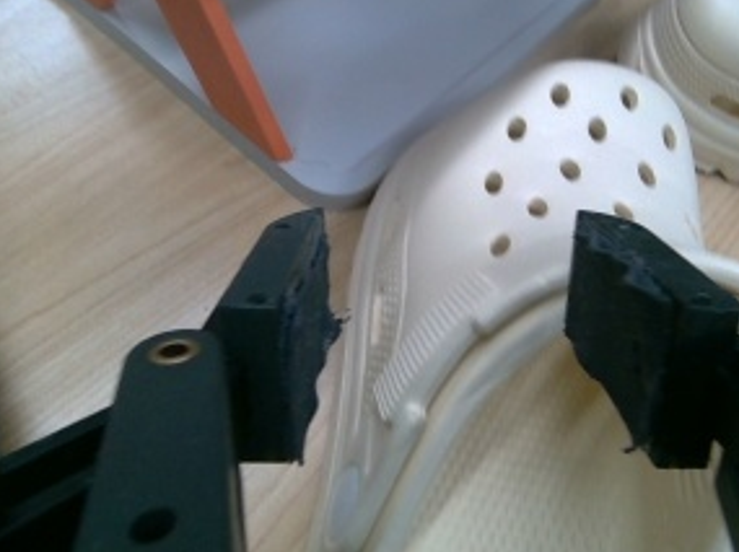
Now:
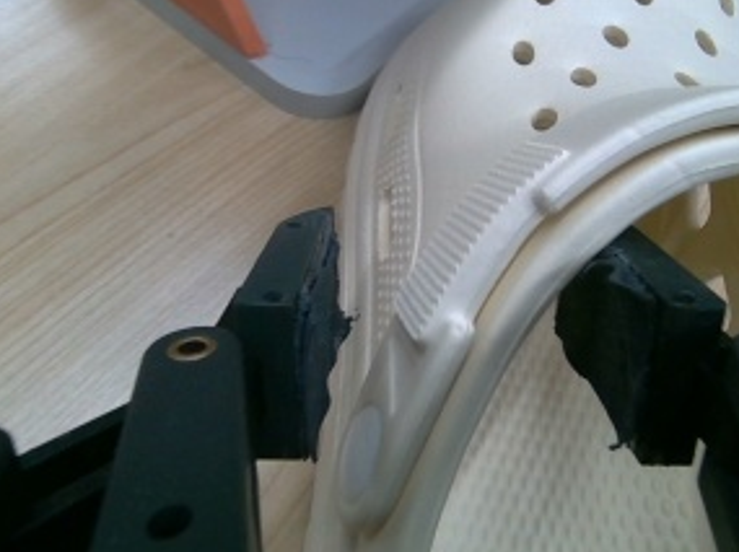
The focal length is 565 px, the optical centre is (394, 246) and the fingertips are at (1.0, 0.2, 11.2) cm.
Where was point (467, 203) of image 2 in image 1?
[430, 317]
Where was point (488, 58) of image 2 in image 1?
[465, 186]
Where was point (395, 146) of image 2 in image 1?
[390, 250]
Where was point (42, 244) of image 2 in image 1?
[104, 313]
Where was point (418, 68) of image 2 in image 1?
[411, 186]
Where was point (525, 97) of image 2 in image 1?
[489, 223]
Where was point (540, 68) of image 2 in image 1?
[505, 198]
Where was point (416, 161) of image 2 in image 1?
[403, 269]
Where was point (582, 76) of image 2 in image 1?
[536, 206]
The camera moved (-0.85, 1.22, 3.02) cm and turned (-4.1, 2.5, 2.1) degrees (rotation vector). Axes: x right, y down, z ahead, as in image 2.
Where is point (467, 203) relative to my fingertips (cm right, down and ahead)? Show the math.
Match in image 1: (430, 317)
Lens distortion: small
Corrected for the turn = (430, 317) rotated by (4.1, -2.5, -2.1) degrees = (407, 275)
Disparity in y = 275 − 203 = 72 px
Pixels from centre = 275 − 246 = 29 px
Depth = (focal length × move down − pixels from centre × move ahead) ÷ disparity = (565 × 1.22 − 29 × 3.02) ÷ 72 = (689.3 − 87.58) ÷ 72 = 601.72 ÷ 72 = 8.4 cm
Right of the camera = (x − centre x) × depth ÷ focal length = (467 − 394) × 8.4 ÷ 565 = 1.1 cm
Down from the camera = (y − centre y) × depth ÷ focal length = (203 − 246) × 8.4 ÷ 565 = -0.6 cm
Offset = (right, down, depth) − fingertips = (1.1, -0.6, 8.4) − (1.0, 0.2, 11.2) = (0.1, -0.8, -2.8) cm
Is that point where the fingertips would close? maybe
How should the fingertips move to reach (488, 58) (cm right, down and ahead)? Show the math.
Match in image 1: (465, 186)
Lens distortion: small
Corrected for the turn = (465, 186) rotated by (4.1, -2.5, -2.1) degrees = (438, 143)
Disparity in y = 143 − 58 = 85 px
Pixels from centre = 143 − 246 = -103 px
Depth = (focal length × move down − pixels from centre × move ahead) ÷ disparity = (565 × 1.22 − (-103) × 3.02) ÷ 85 = (689.3 − (-311.06)) ÷ 85 = 1000.36 ÷ 85 = 11.8 cm
Right of the camera = (x − centre x) × depth ÷ focal length = (488 − 394) × 11.8 ÷ 565 = 2.0 cm
Down from the camera = (y − centre y) × depth ÷ focal length = (58 − 246) × 11.8 ÷ 565 = -3.9 cm
Offset = (right, down, depth) − fingertips = (2.0, -3.9, 11.8) − (1.0, 0.2, 11.2) = (1.0, -4.1, 0.6) cm
Is that point where the fingertips would close? no
